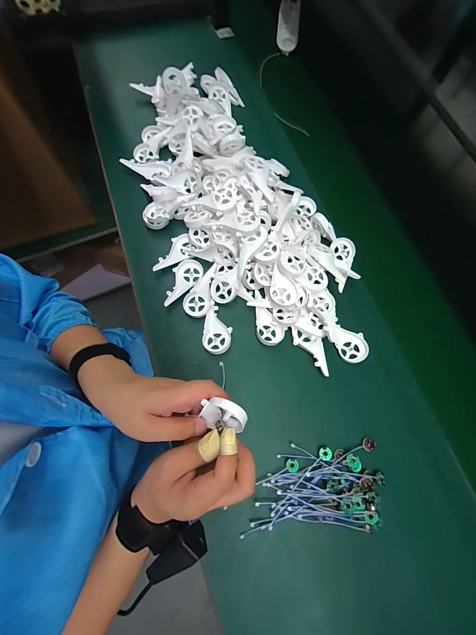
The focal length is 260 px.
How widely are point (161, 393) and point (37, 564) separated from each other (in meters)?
0.157

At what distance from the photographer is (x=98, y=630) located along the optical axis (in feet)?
0.919

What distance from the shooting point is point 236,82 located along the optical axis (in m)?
0.630

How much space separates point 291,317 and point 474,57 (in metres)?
1.420

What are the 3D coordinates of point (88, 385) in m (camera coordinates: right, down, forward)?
(-0.165, 0.075, 0.288)

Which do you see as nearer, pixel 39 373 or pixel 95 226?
pixel 39 373

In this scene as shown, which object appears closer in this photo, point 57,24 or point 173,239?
point 173,239

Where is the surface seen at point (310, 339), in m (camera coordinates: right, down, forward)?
(0.120, 0.036, 0.430)

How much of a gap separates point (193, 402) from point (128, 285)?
1.001 meters

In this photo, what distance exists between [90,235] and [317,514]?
84.2cm

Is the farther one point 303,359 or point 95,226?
point 95,226

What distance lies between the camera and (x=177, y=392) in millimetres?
265

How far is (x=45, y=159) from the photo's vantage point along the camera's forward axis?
22.78 inches

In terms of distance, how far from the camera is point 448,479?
1.217 ft

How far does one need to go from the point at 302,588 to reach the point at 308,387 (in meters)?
0.248

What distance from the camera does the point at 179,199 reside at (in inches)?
18.46

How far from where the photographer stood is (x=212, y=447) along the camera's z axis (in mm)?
258

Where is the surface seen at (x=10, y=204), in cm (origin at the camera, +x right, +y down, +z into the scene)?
(-56.2, -28.0, 64.4)

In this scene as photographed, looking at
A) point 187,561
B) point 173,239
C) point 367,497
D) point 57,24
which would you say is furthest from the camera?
point 57,24

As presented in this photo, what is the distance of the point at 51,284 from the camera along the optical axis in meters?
0.376

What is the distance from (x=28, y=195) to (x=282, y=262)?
0.665 meters

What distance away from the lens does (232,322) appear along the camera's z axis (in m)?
0.428

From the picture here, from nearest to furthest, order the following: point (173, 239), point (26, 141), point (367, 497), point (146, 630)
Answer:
point (367, 497) < point (173, 239) < point (26, 141) < point (146, 630)
